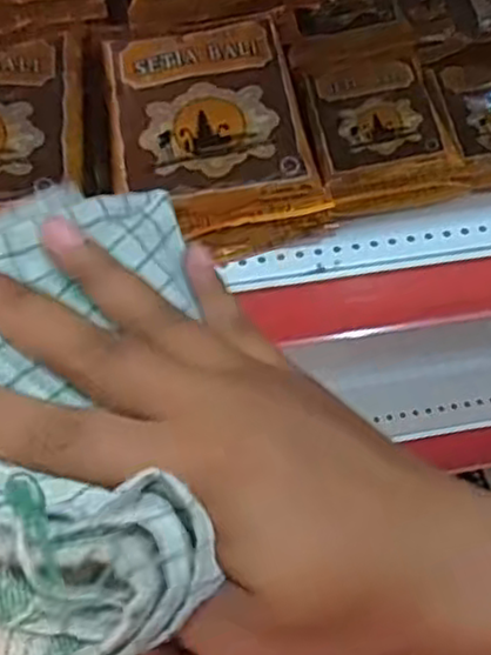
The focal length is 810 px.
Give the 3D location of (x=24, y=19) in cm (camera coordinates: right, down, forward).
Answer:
(-15.6, -21.7, 57.6)

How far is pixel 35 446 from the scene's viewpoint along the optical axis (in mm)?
236

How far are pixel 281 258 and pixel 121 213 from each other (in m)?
0.230

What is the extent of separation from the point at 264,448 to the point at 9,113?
0.357 meters

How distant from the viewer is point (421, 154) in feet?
1.739

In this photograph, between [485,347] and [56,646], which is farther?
[485,347]

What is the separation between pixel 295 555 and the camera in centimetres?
23.6

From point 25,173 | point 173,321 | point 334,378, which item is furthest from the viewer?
point 334,378

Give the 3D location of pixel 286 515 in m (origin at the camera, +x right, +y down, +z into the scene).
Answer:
(0.012, 0.053, 0.237)

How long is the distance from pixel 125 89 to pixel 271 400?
0.345 metres

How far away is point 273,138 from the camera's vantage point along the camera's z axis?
51.1cm

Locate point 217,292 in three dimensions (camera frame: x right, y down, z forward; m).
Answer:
(-0.011, -0.014, 0.327)

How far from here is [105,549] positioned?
0.656 ft

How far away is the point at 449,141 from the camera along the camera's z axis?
0.537m

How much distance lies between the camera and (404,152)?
0.532 metres

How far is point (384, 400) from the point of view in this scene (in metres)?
0.764

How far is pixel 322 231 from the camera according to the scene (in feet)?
1.773

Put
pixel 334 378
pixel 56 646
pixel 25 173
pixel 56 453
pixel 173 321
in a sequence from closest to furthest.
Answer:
pixel 56 646 < pixel 56 453 < pixel 173 321 < pixel 25 173 < pixel 334 378

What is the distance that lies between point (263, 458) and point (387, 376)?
537 mm

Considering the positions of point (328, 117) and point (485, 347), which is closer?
point (328, 117)

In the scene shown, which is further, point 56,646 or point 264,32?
point 264,32

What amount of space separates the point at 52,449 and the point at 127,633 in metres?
0.059

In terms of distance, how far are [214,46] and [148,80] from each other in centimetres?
5.0
